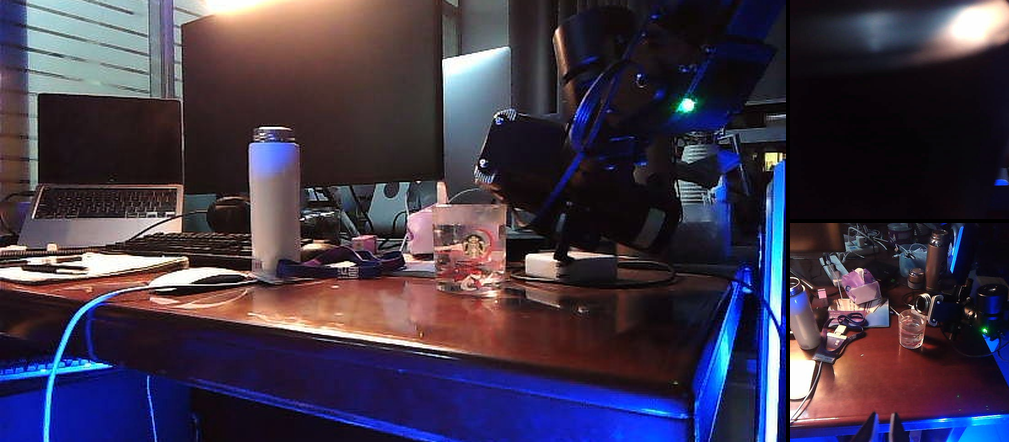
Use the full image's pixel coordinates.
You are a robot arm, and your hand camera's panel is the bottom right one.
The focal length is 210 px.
The estimated distance from the blue lanyard at (839, 333) to the table at (914, 377) is 0.275 m.
In this image, the depth of the table at (914, 377) is roughly 0.542 m.
From the viewpoint of this photo, the cup at (912, 329) is 0.560 m away.
The point at (905, 234) lies at roughly 1.104 m from the camera.
In camera coordinates, the point at (868, 370) has a depth of 0.559 m.
From the viewpoint of this photo, the blue lanyard at (839, 333) is 0.647 m away.
The camera is separated from the point at (854, 367) by 0.564 m.
The depth of the point at (861, 385) is 0.524 m.
